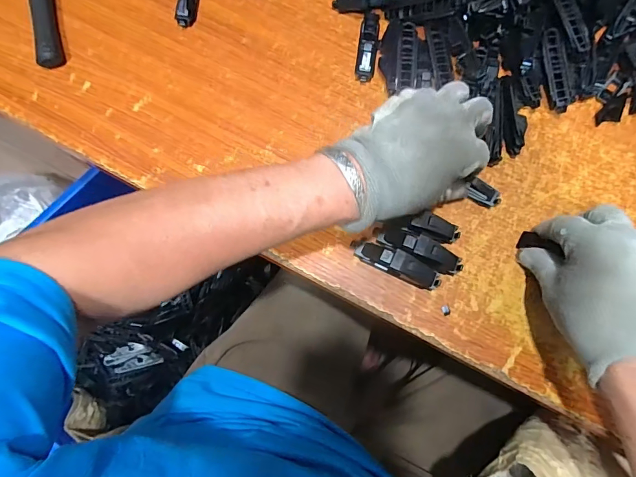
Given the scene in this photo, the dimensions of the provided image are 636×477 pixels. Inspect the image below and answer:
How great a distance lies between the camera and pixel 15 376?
0.19 meters

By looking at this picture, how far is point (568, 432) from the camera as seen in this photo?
37.0cm

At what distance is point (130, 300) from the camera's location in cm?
26.7

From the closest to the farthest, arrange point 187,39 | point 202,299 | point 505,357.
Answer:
point 505,357
point 187,39
point 202,299

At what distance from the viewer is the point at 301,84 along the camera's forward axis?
406mm

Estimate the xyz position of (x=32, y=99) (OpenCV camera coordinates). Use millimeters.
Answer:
(-279, -135, 407)

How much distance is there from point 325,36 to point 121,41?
20.9cm

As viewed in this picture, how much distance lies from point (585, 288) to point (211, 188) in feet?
0.86

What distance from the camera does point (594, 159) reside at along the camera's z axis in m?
0.38

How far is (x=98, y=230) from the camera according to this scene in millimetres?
251

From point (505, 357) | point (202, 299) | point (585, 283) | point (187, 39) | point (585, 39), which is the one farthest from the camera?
point (202, 299)

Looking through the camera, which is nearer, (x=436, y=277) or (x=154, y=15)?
(x=436, y=277)

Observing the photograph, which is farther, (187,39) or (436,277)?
(187,39)

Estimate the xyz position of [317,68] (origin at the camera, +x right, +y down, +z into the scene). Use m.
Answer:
(0.000, -0.173, 0.410)

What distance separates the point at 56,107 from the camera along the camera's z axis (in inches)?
15.94

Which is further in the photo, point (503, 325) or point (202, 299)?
point (202, 299)

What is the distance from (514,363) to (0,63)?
56.3 cm

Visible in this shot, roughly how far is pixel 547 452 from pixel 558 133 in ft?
0.96

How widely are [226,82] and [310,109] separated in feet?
0.29

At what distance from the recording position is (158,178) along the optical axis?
384 millimetres

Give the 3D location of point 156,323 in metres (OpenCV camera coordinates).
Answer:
(-0.279, 0.149, 0.713)

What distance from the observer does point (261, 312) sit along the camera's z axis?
0.46 metres

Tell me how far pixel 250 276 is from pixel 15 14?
49.2cm
